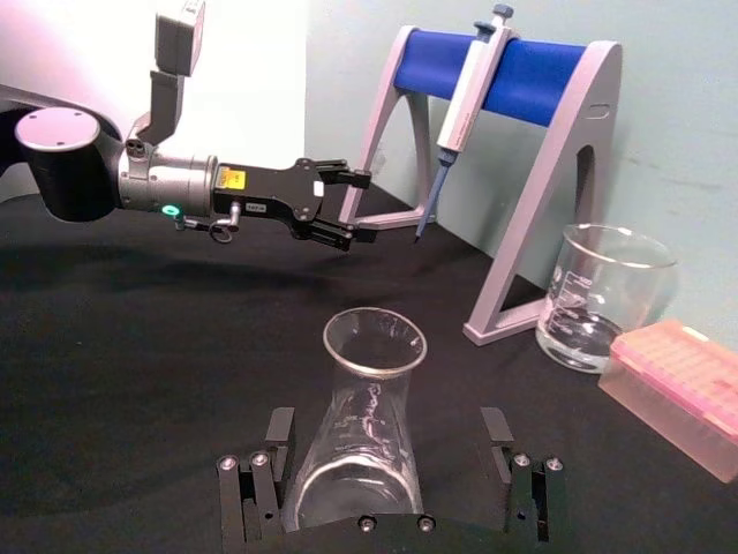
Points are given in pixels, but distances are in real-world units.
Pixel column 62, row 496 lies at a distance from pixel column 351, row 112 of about 32 inches.
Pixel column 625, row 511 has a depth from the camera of 12 inches.
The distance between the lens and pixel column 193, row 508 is 11 inches.
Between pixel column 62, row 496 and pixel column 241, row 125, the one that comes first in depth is pixel column 62, row 496.
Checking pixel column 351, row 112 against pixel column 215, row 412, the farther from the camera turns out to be pixel column 351, row 112.
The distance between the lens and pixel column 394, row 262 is 23 inches.
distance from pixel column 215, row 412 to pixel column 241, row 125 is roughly 35 inches
